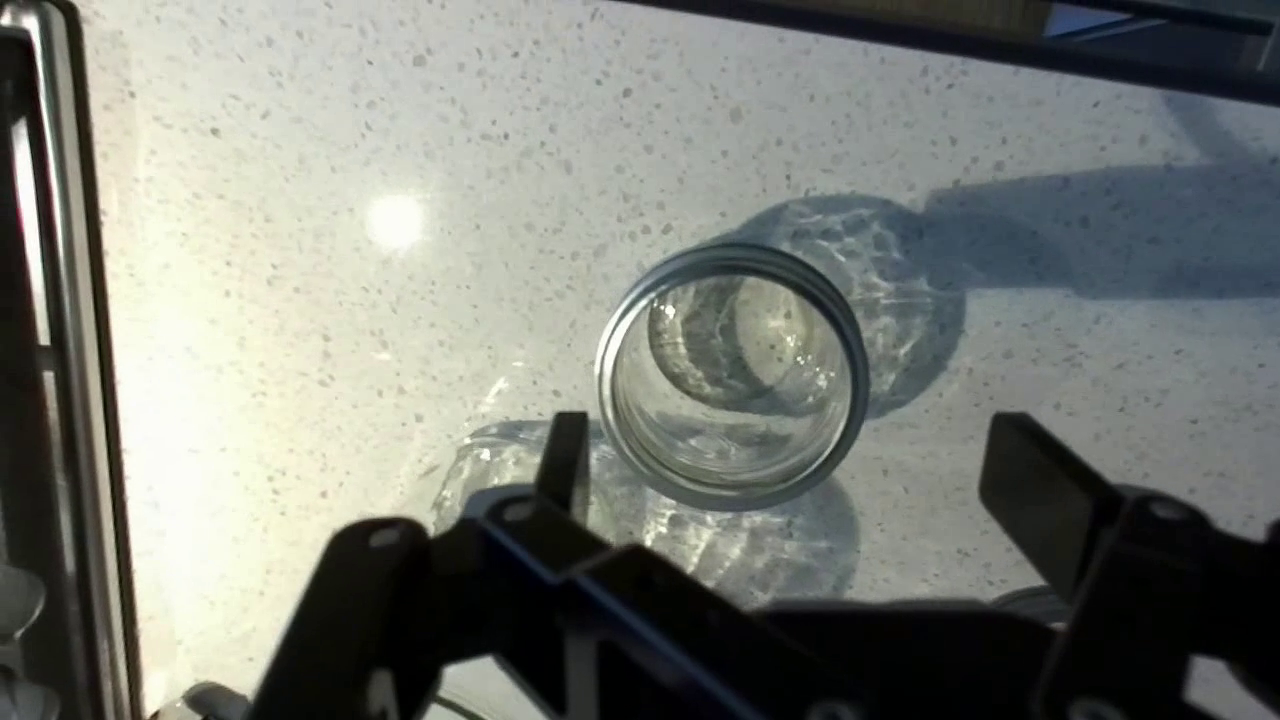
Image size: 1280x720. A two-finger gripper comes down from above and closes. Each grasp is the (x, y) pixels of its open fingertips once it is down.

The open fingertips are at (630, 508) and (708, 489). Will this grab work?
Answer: No

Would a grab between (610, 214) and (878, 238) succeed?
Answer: No

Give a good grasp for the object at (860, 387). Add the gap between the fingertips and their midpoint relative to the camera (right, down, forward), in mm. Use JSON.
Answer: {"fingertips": [[575, 372], [665, 362]], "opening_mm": 33, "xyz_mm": [-9, 1, 264]}

